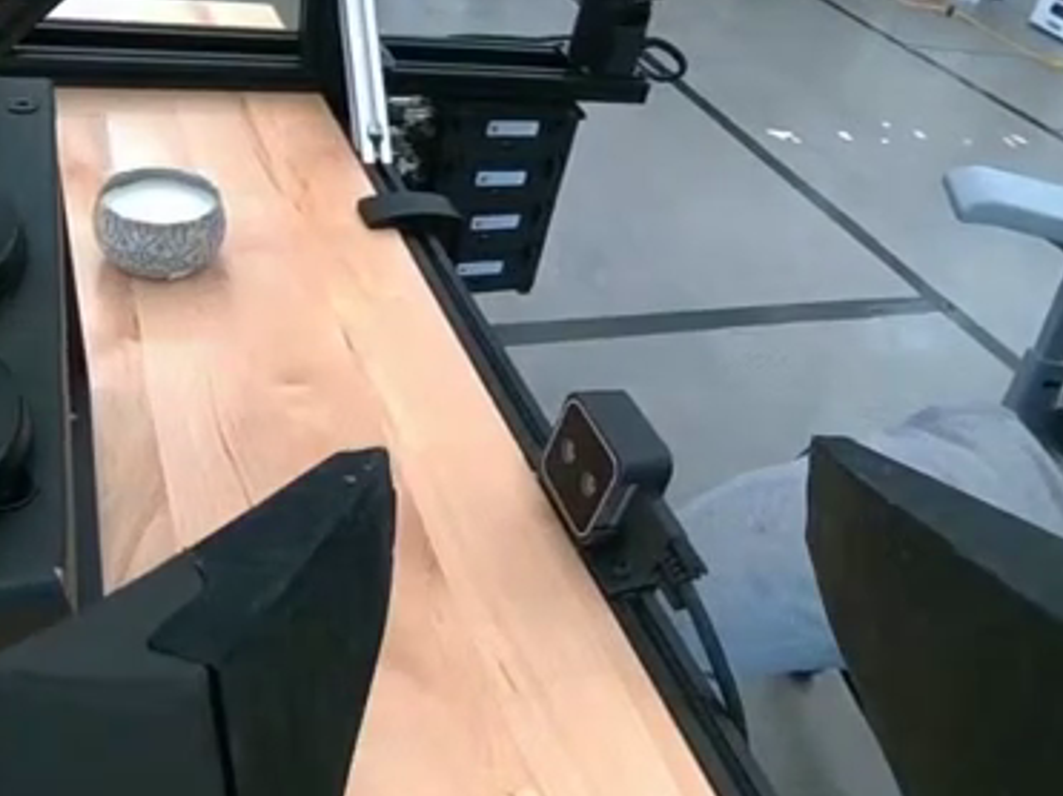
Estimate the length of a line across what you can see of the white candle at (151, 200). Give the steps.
True size ~ 5.2 cm
Opposite edges: (104, 200), (213, 200)
Apparent size = 213 - 104 = 109 px
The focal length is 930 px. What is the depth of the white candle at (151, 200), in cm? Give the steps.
Depth = focal length * true size / apparent size = 930 * 5.2 / 109 = 44.4 cm
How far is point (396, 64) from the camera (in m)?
0.709
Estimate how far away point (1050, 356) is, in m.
0.964
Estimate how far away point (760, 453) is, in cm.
187.6
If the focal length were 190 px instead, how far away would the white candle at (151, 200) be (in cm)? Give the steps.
Depth = focal length * true size / apparent size = 190 * 5.2 / 109 = 9.1 cm
